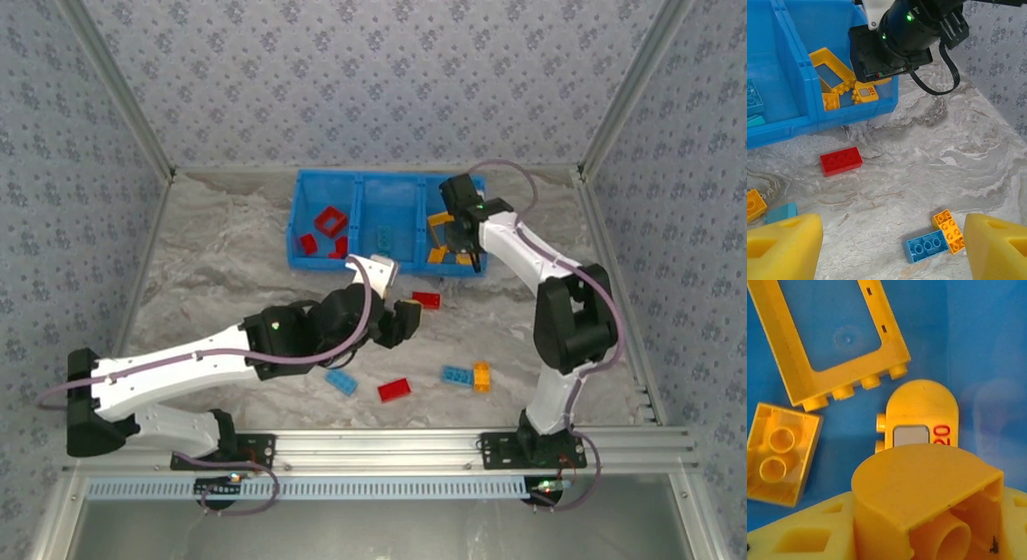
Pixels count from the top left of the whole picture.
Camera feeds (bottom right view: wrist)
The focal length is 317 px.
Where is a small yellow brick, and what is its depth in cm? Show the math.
Pixel: (776, 453)
Edge pixels: (764, 501), (791, 409)
Size in the image = √((791 − 764)² + (501 − 409)²) = 96 px
Actual size ≈ 4.8 cm
Depth = focal length × actual size ÷ size in the image = 317 × 4.8 ÷ 96 = 15.8 cm
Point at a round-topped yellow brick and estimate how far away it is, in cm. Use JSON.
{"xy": [905, 488], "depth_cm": 7.1}
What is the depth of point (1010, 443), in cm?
12.5
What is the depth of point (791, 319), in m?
0.182
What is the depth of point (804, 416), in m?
0.163
